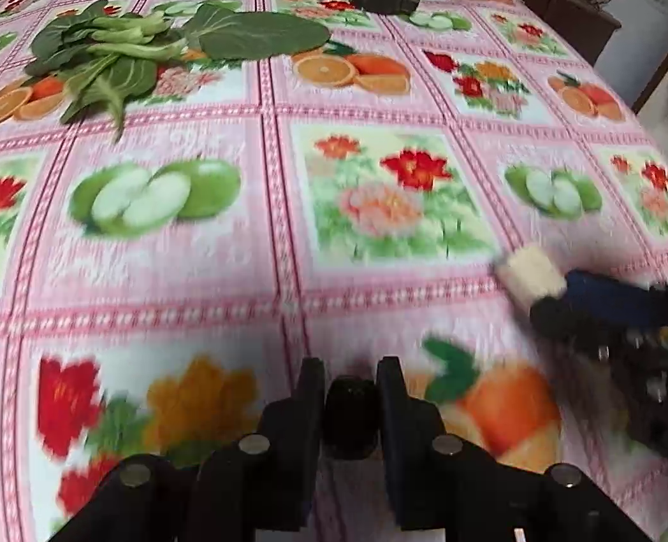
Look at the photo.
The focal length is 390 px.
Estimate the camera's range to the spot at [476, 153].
around 22.7 centimeters
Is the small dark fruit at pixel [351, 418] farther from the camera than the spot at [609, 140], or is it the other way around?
the spot at [609, 140]
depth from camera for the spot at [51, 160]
around 17.0 centimeters
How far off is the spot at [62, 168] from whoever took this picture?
around 16.9 centimeters
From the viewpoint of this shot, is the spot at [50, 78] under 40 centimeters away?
yep
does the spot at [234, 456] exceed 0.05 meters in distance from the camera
yep
